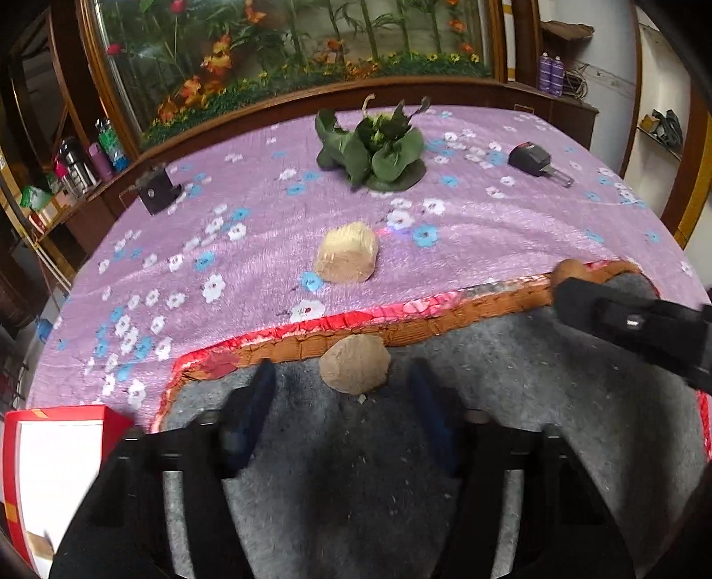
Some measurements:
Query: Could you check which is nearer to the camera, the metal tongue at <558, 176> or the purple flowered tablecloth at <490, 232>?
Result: The purple flowered tablecloth
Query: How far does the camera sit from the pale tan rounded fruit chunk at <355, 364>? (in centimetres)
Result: ~12.0 cm
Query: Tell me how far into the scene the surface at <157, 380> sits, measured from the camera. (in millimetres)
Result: ~159 mm
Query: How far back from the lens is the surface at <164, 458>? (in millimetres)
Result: ~59 mm
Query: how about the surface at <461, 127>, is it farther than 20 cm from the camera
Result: Yes
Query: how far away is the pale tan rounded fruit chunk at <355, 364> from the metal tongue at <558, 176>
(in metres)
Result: ~0.331 m
